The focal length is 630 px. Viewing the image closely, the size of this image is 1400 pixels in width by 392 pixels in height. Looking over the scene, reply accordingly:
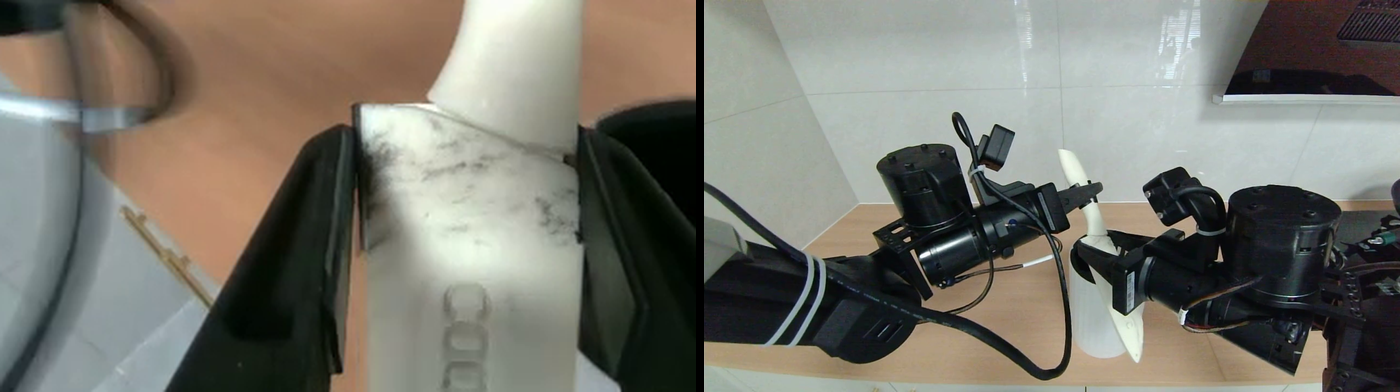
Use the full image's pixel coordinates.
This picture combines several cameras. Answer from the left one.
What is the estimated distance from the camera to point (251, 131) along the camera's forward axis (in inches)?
24.80

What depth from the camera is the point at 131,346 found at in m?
1.431

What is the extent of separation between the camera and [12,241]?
106.6cm

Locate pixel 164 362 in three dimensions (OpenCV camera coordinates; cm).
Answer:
(-38.7, 35.5, 142.3)

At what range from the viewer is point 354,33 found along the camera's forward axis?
0.690 m

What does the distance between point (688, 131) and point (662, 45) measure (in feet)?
1.208

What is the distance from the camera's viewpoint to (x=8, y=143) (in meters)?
0.980

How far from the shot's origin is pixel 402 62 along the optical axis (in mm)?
644

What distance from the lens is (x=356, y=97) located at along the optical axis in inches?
24.61

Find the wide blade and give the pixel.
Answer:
[468, 299]

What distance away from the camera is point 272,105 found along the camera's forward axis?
0.647 meters

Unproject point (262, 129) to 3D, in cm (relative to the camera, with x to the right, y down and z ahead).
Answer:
(-8.1, -6.6, 62.8)
